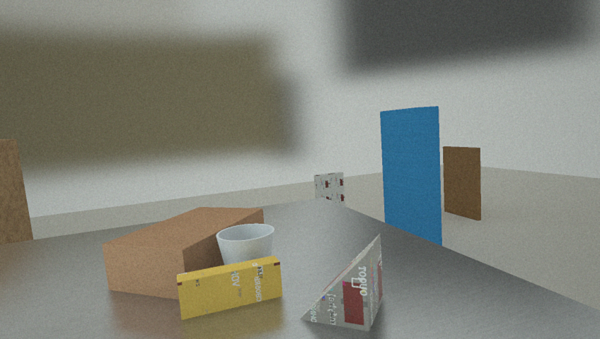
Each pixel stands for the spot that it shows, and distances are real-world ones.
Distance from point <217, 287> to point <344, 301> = 16.6 centimetres
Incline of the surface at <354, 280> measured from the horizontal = 90 degrees
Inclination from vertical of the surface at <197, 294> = 0 degrees
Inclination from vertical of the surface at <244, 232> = 10 degrees
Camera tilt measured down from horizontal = 7 degrees
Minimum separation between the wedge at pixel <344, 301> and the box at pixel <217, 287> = 4.6 centimetres
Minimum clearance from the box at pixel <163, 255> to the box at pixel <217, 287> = 2.3 centimetres
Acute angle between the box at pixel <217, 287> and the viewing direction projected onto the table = 70 degrees
